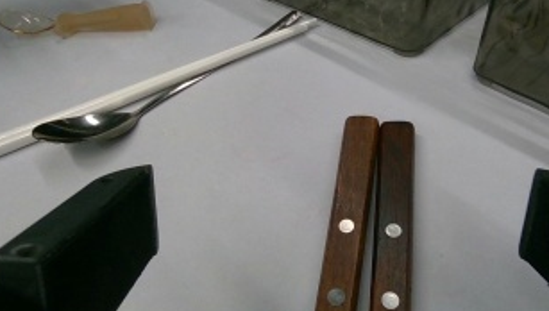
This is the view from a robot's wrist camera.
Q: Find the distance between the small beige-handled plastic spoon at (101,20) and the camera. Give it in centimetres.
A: 30.4
